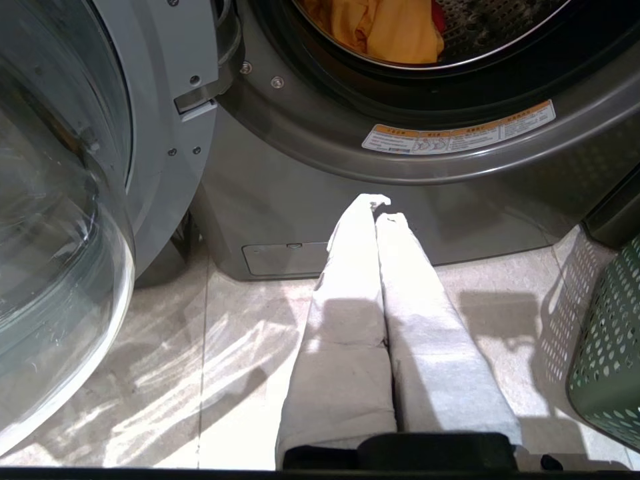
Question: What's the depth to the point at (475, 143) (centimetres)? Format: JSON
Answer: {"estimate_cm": 52.5}

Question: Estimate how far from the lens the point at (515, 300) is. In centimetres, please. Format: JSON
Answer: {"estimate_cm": 75.3}

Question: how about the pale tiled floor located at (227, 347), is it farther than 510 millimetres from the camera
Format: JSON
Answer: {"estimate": true}

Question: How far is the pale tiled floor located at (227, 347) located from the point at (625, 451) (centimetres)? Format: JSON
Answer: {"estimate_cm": 64.3}

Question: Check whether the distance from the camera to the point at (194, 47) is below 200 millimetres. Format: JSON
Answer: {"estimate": false}

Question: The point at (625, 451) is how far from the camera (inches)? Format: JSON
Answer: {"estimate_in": 24.5}

